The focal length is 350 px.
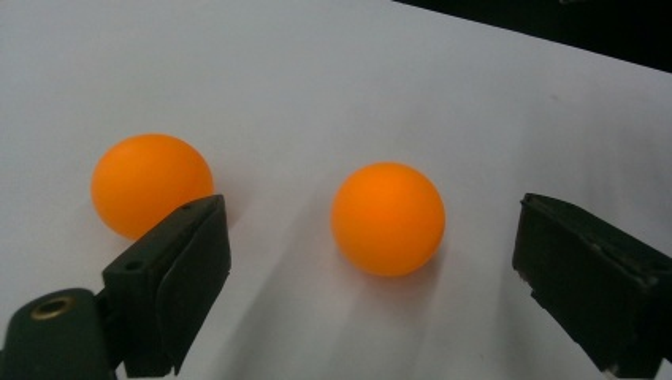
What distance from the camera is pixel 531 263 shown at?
0.086m

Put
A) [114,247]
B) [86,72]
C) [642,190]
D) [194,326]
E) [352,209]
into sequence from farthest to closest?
1. [86,72]
2. [642,190]
3. [114,247]
4. [352,209]
5. [194,326]

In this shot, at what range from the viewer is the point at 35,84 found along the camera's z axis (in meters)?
0.193

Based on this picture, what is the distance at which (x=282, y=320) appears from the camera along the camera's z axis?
0.119 metres

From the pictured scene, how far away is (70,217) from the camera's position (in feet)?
0.455

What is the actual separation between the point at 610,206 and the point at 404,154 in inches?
4.08

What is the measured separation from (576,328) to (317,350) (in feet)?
0.242

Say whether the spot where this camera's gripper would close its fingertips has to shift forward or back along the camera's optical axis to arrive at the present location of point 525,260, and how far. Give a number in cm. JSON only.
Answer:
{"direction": "back", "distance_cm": 2.4}

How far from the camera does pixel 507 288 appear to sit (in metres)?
0.134

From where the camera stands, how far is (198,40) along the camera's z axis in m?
0.239

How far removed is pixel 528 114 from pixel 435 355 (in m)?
0.166

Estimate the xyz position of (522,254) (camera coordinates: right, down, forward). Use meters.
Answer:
(0.049, 0.017, 0.090)

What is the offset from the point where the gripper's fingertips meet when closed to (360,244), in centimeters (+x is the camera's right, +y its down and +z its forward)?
(-0.2, 1.0, -0.3)

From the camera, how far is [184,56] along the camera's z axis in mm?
224

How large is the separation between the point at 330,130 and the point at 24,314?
0.489 feet

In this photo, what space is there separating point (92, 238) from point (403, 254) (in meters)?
0.119

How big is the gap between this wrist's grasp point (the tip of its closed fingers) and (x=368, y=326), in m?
0.041

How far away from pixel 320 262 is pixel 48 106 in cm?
17.0

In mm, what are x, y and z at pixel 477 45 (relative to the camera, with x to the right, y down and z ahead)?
(111, -114, 269)

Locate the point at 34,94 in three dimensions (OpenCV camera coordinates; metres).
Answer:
(-0.166, -0.053, 0.187)

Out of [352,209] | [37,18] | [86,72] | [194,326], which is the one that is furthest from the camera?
[37,18]

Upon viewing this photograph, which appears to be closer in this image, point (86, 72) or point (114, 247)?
point (114, 247)

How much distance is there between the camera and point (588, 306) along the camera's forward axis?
70 millimetres

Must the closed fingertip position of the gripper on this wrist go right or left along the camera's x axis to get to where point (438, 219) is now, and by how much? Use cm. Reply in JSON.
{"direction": "right", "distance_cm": 2.4}

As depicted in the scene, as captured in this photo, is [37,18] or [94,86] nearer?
[94,86]

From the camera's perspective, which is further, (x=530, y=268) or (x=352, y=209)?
(x=352, y=209)

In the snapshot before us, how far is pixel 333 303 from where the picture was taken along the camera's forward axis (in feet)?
0.407
